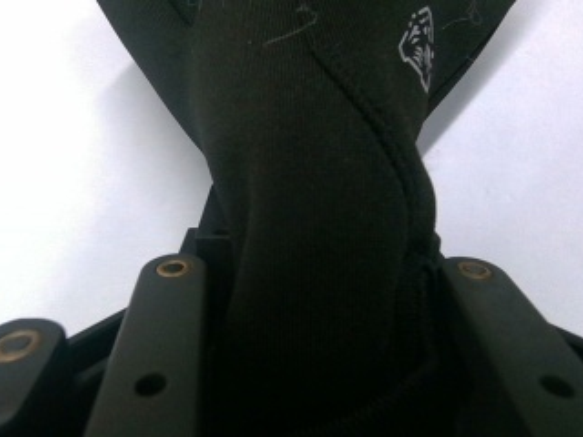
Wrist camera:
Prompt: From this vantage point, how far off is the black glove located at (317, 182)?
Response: 2.7 inches or so.

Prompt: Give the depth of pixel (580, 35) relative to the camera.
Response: Approximately 5.3 inches.

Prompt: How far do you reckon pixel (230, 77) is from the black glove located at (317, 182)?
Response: Somewhere around 1.0 inches.

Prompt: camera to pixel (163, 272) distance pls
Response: 3.0 inches or so.

